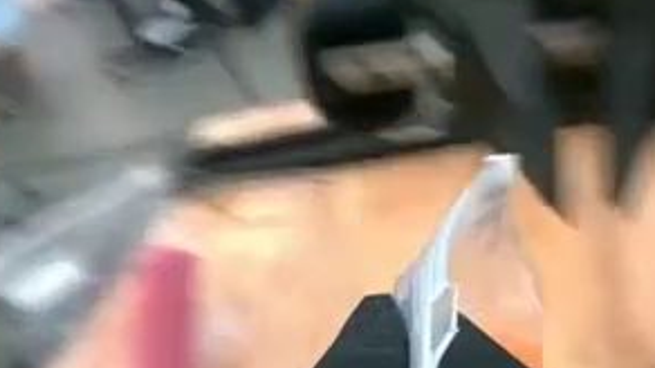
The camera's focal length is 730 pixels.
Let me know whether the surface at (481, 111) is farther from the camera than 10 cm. yes
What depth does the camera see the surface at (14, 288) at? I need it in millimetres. 480 mm
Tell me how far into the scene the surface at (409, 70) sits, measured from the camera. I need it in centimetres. 26.4 cm
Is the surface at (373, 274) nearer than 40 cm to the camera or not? no
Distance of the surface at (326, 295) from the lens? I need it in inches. 23.8 in
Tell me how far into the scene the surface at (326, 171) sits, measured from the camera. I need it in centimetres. 78.5 cm
